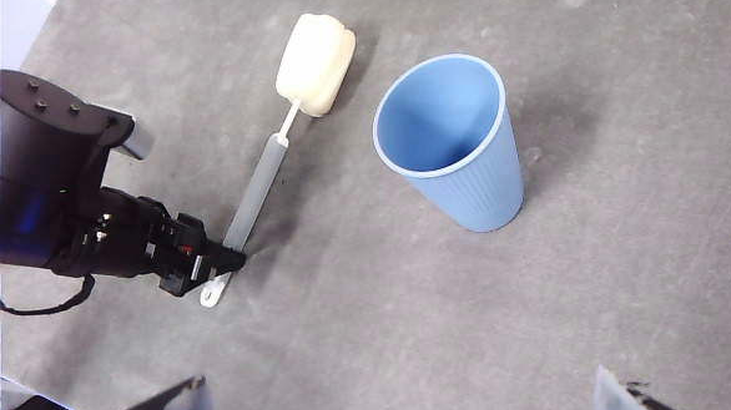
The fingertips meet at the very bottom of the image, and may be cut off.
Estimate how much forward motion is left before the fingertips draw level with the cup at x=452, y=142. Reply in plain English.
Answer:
About 30.0 cm along the axis.
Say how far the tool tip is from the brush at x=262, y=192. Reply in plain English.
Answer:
I estimate 40.4 cm.
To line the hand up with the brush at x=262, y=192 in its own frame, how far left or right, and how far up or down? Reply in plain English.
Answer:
Move 13.0 cm to the left and 3.4 cm down.
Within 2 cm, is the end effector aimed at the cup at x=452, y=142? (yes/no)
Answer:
No
